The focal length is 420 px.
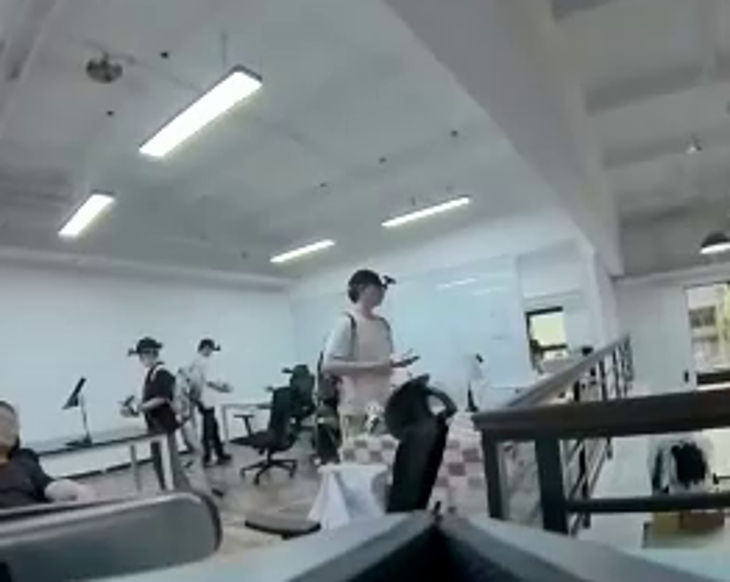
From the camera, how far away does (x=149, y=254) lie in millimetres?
5388

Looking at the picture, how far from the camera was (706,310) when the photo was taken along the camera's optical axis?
5.134 m

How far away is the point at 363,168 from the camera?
5.310 metres

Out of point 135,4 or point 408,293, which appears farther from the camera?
point 408,293

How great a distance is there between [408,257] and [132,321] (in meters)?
3.925

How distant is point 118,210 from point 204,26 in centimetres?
323.8

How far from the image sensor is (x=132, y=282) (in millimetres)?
5640

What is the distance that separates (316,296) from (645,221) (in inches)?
215.12

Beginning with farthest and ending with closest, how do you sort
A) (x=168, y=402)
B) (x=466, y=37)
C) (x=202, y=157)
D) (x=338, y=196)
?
1. (x=338, y=196)
2. (x=202, y=157)
3. (x=168, y=402)
4. (x=466, y=37)

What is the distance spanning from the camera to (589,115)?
3.752m

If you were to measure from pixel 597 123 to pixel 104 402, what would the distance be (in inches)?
267.83

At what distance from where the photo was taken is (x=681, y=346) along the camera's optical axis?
5.291 m

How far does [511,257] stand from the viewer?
531.8 cm

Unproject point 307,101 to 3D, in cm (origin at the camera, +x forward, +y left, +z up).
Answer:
(386.2, 57.4, 177.8)

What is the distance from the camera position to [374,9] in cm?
275.3

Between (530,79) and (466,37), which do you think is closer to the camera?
(466,37)

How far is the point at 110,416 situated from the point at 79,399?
2.454 m

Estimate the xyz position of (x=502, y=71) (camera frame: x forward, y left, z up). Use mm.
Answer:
(1432, -490, 842)

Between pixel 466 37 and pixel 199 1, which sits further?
pixel 199 1

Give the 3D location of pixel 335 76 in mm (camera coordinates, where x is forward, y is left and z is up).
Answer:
(3510, 299, 1860)

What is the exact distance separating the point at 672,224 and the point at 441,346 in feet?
13.773

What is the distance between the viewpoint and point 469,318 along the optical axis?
5.541m

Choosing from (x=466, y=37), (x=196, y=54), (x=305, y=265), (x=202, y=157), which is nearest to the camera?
(x=466, y=37)
